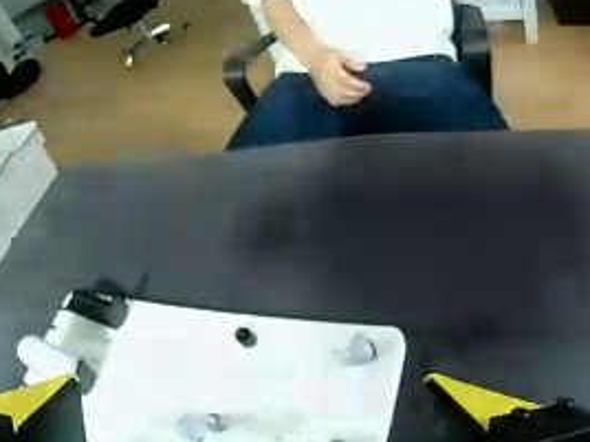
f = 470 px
From the lens, the spot at pixel (221, 18) is about 113.2 in away.
The estimated depth of the spot at pixel (188, 190) from the camera is 17.5 in.
The range from the camera to the spot at pixel (582, 322) is 9.2 in.
